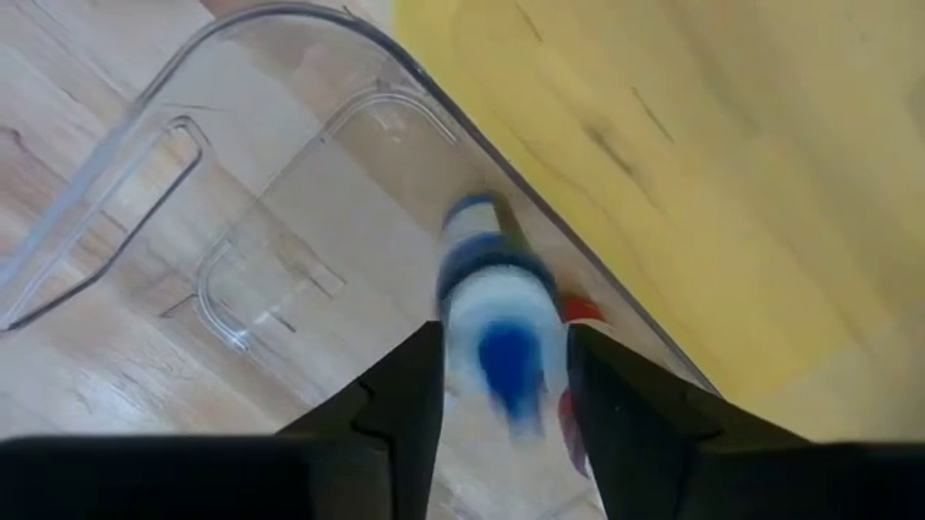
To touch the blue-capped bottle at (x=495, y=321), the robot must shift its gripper 0.4 cm left, 0.9 cm up and 0.7 cm back.
